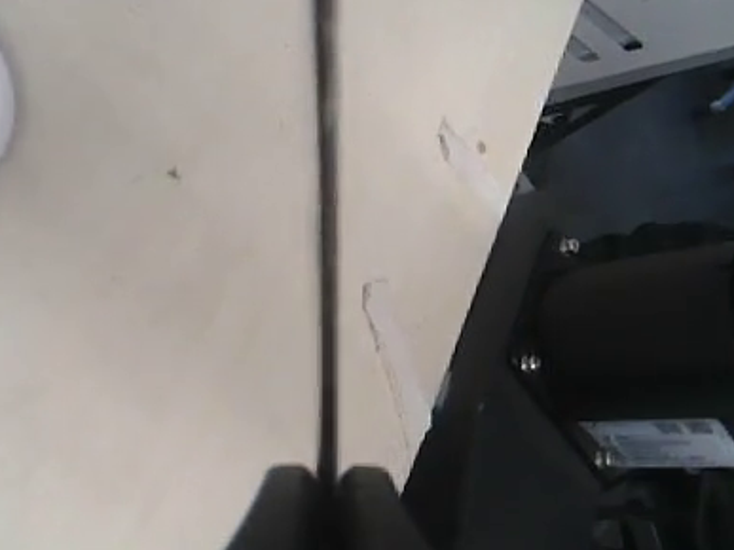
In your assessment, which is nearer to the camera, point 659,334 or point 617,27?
point 659,334

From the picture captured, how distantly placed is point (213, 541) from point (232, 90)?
159 mm

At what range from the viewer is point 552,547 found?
1.371ft

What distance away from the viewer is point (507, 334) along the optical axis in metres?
0.408

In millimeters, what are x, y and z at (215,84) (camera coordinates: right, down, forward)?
(-55, -69, 334)

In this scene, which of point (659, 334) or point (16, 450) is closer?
point (16, 450)

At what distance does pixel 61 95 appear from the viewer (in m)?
0.282

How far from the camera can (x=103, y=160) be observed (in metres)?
0.289

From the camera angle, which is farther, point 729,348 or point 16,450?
point 729,348

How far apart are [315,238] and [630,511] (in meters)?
0.224

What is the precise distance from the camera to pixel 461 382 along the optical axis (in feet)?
1.311

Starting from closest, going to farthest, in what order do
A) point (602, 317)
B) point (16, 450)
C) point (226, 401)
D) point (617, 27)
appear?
1. point (16, 450)
2. point (226, 401)
3. point (602, 317)
4. point (617, 27)

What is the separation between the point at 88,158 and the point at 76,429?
0.273 feet

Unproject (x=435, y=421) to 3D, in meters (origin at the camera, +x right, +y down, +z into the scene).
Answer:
(0.029, 0.062, 0.394)

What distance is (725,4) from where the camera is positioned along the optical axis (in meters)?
1.601

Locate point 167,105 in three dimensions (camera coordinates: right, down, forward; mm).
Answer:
(-68, -58, 315)

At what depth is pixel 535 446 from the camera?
0.411 metres

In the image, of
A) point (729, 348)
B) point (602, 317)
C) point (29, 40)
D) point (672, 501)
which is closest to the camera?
point (29, 40)

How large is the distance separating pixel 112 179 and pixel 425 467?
0.179m

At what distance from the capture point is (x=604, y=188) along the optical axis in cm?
263.4

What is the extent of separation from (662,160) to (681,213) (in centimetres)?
18.2

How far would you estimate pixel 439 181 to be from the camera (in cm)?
43.4

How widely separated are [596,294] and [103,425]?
225 millimetres
